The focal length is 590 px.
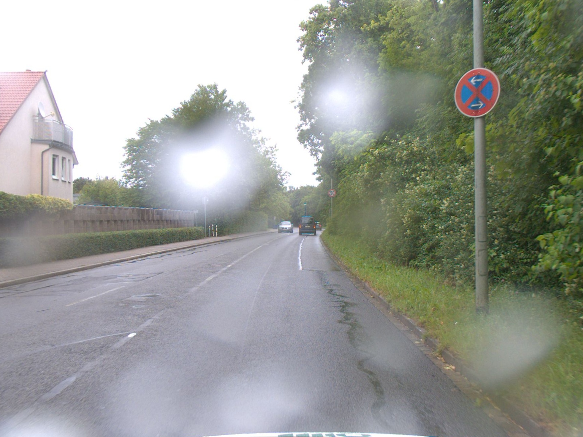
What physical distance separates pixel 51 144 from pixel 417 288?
29.3 m

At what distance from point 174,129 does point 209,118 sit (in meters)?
5.79

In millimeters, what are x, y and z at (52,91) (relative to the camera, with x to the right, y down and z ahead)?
(-14827, -7516, 36523)

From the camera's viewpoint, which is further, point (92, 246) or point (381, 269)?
point (92, 246)

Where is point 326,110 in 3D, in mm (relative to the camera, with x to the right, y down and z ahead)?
(1911, -5675, 32303)

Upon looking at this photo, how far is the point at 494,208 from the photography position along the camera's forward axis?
924cm

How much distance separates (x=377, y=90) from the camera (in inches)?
927

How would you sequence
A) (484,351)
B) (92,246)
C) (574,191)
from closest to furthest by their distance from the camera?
(484,351) < (574,191) < (92,246)

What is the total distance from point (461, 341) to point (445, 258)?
21.0 feet

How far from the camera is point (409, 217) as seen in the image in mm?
13238

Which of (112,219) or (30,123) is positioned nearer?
(112,219)

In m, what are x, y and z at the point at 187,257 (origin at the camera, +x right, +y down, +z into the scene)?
(-4.03, 1.43, 22.86)

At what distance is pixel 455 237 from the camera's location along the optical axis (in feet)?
36.2

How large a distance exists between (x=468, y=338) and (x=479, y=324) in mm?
564

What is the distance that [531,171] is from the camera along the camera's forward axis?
24.4 feet

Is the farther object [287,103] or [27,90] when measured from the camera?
[287,103]

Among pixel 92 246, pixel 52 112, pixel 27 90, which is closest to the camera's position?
pixel 92 246

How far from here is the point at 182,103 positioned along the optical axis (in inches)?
2197

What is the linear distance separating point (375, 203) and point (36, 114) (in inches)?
964

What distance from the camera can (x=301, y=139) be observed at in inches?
1301

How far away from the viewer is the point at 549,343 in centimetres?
560

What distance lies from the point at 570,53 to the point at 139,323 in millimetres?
6182

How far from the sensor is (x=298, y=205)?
4494cm
